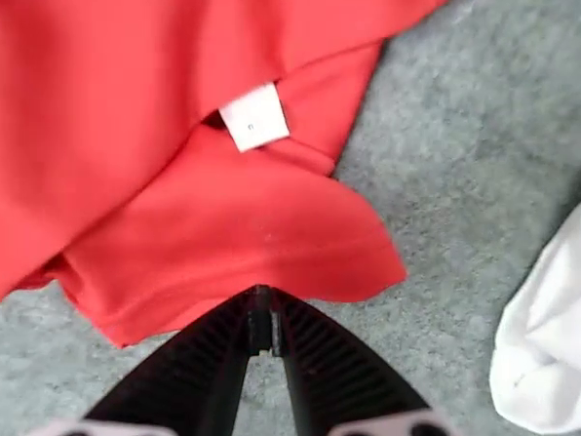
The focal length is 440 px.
I'd like the distance from the camera to the spot at pixel (1, 99).
About 9.8 cm.
How far away does the spot at pixel (113, 312) sit from the point where this was shot?
About 13.5 cm.
Give me the depth of the spot at pixel (138, 314).
About 13.9 cm.
Distance of the spot at pixel (410, 11) from the lens?
About 11.4 cm.
How far from the camera would you say the spot at pixel (134, 159) is?
About 10.8 cm.
What's the range from the camera to the spot at pixel (326, 384)?
About 9.1 cm.
Depth reading at the spot at pixel (234, 273)?
About 13.4 cm.
